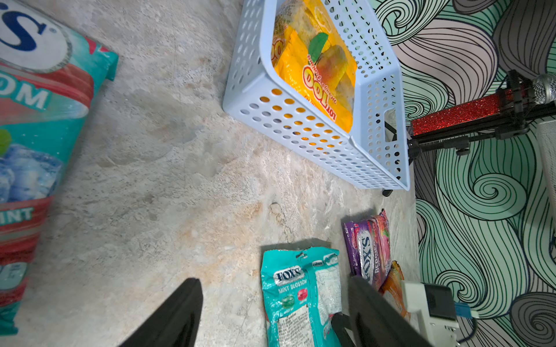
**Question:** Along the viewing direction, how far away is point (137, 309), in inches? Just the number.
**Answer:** 5.3

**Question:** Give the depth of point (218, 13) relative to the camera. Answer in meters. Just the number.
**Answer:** 0.209

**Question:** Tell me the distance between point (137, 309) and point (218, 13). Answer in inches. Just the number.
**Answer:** 10.4

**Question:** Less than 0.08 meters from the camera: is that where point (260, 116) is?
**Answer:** No.

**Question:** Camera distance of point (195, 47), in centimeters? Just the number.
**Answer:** 18.6

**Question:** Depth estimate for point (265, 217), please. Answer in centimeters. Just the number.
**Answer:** 22.1

